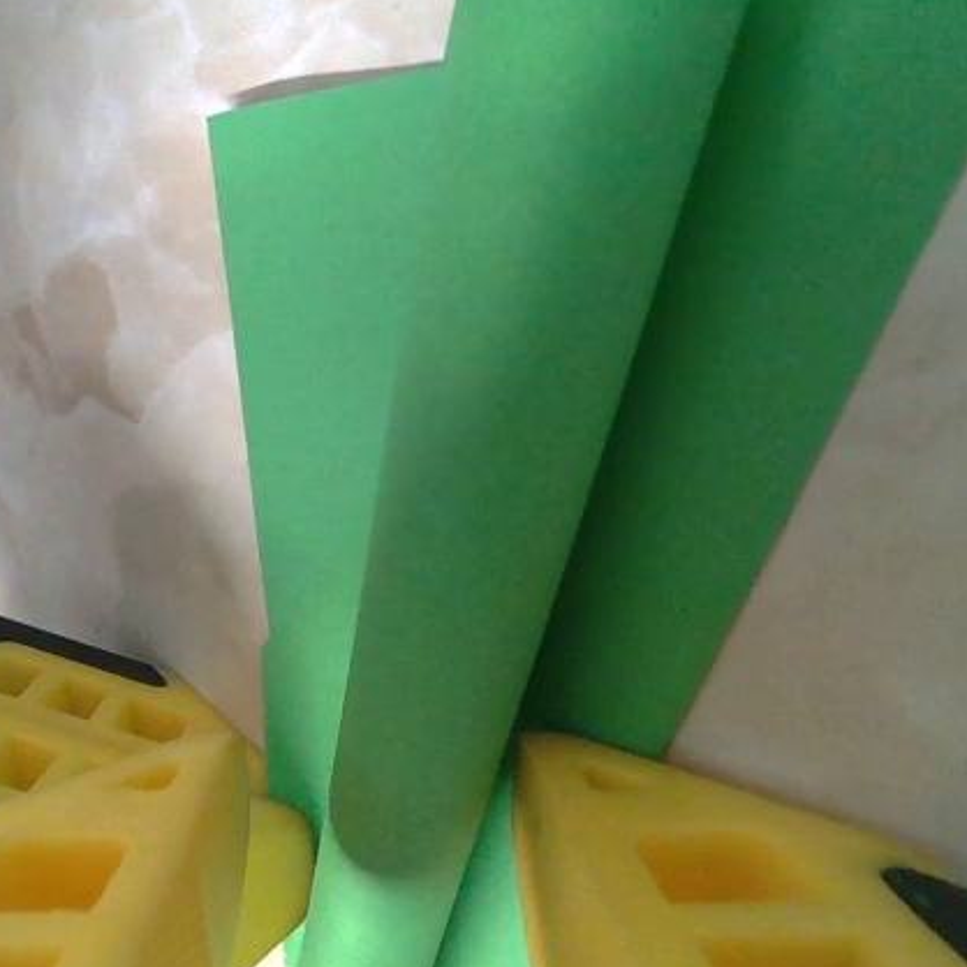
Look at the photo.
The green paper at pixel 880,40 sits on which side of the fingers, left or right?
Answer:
right
